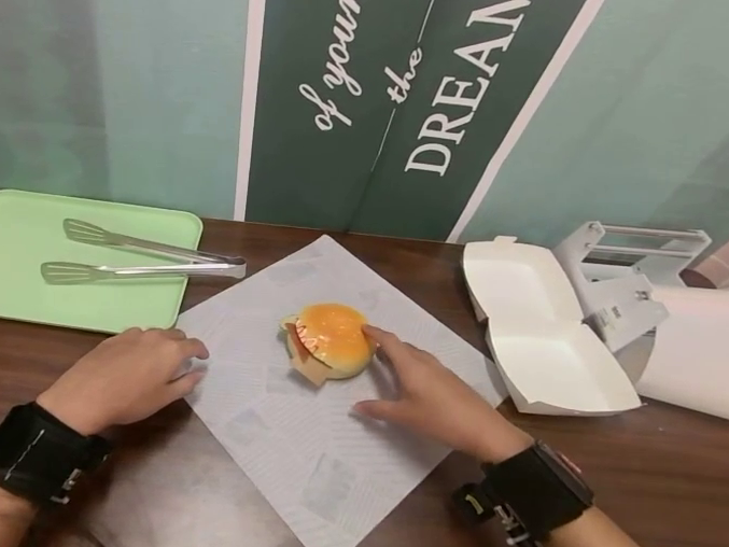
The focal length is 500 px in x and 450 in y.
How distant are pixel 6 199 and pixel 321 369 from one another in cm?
47.9

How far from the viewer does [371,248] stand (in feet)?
2.321

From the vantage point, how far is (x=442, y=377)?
469 millimetres

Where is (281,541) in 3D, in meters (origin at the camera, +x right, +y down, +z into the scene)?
(-0.071, 0.249, 0.429)

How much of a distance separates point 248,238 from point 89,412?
1.198ft

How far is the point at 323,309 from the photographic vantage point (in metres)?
0.556

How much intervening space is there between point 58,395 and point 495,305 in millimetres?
487

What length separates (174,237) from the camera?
59.7cm

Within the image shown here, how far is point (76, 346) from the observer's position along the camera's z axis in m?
0.489

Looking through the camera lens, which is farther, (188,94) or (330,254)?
(330,254)

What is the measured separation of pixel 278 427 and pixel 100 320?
23.3cm

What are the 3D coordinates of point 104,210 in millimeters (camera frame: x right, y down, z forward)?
(-341, -92, 600)

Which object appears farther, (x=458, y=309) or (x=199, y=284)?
(x=458, y=309)

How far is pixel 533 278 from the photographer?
691 millimetres

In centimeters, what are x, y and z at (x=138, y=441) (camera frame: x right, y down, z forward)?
(-20.9, 17.5, 43.9)

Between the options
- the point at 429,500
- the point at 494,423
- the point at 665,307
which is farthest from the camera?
the point at 665,307

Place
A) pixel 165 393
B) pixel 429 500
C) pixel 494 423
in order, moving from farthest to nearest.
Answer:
pixel 429 500 → pixel 494 423 → pixel 165 393

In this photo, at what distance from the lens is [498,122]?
59.8 centimetres

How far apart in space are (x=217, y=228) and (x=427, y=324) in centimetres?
30.0

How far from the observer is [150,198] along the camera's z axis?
24.78 inches

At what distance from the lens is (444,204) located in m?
0.691

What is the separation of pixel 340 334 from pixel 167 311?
19.8 cm
